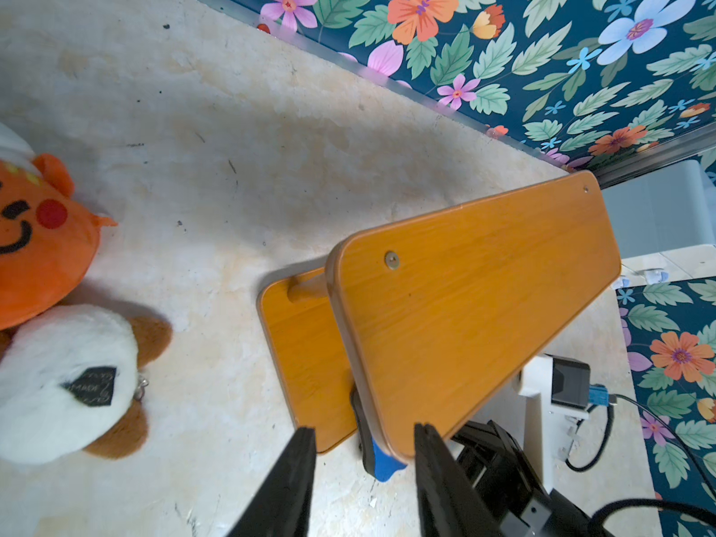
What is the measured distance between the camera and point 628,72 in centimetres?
41.3

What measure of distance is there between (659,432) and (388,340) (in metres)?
0.807

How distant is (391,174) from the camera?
1.133ft

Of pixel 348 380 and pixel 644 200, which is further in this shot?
pixel 644 200

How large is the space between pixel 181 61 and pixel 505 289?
0.976 ft

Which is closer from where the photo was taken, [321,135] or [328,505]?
[328,505]

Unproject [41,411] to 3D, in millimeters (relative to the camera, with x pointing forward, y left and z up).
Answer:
(153, 155, -66)

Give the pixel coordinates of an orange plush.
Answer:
(10, 241)

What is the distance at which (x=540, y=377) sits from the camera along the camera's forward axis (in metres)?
0.201

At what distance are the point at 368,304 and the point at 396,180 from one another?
250 mm

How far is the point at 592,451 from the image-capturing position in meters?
0.464

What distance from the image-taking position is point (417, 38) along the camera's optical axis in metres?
0.349

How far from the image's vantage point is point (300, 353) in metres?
0.247

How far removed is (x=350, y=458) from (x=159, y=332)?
180mm

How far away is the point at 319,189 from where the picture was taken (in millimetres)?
294

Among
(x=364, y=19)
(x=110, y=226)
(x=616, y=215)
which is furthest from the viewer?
(x=616, y=215)

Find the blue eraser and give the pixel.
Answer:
[384,460]

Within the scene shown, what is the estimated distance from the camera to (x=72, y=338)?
0.535 ft

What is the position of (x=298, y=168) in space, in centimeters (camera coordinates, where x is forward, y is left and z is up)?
(28.6, 5.6, 8.8)
